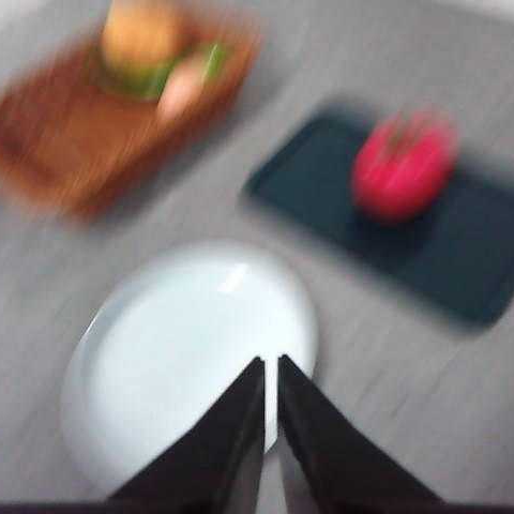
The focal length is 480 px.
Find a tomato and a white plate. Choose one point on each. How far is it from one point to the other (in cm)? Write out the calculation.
Tomato: at (404, 163), depth ≈ 40.5 cm
White plate: at (185, 323), depth ≈ 40.9 cm
Gap in the image plane ≈ 22.8 cm
Depth gap = 40.9 - 40.5 = 0.4 cm
Total distance = √(gap in the image plane² + depth gap²) = √(22.8² + 0.4²) = 22.8 cm
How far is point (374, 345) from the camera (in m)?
0.385
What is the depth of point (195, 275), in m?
0.433
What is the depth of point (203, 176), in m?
0.516
